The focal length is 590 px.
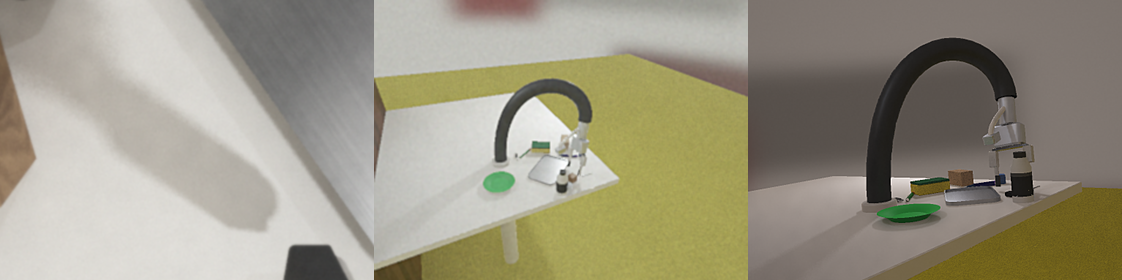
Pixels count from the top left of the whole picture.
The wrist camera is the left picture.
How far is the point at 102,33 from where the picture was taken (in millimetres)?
136

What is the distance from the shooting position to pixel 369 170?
14.3cm

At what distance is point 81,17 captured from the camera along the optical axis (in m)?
0.135

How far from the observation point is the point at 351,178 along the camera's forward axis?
0.472ft

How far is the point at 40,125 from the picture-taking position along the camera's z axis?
0.466 ft

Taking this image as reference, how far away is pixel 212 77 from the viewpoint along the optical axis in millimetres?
139

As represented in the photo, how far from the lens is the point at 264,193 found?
148 mm

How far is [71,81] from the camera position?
13.9cm
